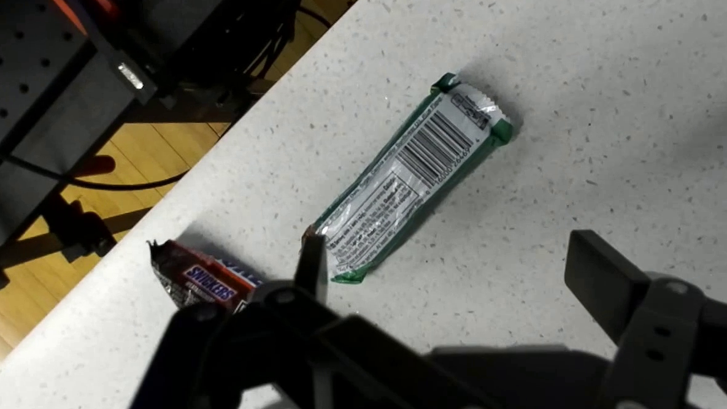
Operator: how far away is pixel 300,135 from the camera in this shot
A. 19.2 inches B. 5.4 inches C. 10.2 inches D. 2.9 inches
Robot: C.
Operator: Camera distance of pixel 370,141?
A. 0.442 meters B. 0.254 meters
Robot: B.
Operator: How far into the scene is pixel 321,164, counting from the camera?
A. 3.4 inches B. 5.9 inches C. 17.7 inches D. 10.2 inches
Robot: D.
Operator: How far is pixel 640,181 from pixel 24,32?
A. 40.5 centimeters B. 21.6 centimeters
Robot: A.
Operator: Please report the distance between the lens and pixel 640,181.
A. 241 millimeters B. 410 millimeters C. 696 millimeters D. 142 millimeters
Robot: A.
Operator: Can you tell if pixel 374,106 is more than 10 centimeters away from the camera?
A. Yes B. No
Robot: A.
